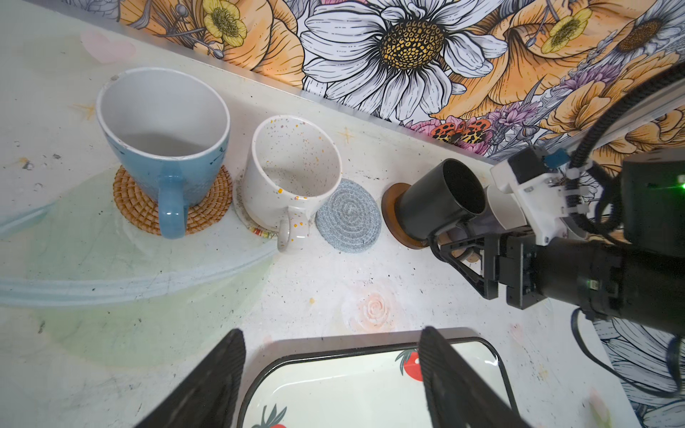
the brown disc coaster at pixel [392, 219] depth from viewpoint: 37.7 cm
sensor-to-point at [214, 244] distance: 25.7 cm
distance from the bare grey-blue coaster at pixel [348, 219] to the brown disc coaster at pixel [392, 219]: 8.0 cm
the bare grey-blue coaster at pixel [348, 219] range from camera: 34.2 cm
the point at [483, 141] camera depth: 62.2 cm
the point at [333, 53] depth beyond the tan woven coaster at pixel [207, 214]: 13.7 cm
the point at [366, 18] depth (from camera): 35.8 cm
